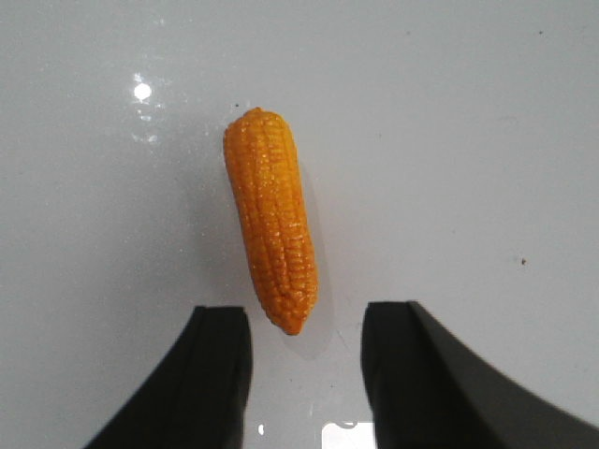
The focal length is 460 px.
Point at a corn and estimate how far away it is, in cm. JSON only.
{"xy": [260, 153], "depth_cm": 26.5}
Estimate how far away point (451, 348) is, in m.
0.088
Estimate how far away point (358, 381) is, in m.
0.280
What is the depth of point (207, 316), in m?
0.103
